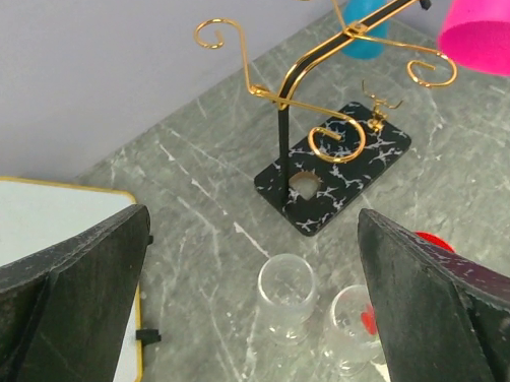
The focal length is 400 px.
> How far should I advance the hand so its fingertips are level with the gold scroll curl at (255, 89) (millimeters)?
It's 247 mm.
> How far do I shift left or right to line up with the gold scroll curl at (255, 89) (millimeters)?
5 mm to the left or so.
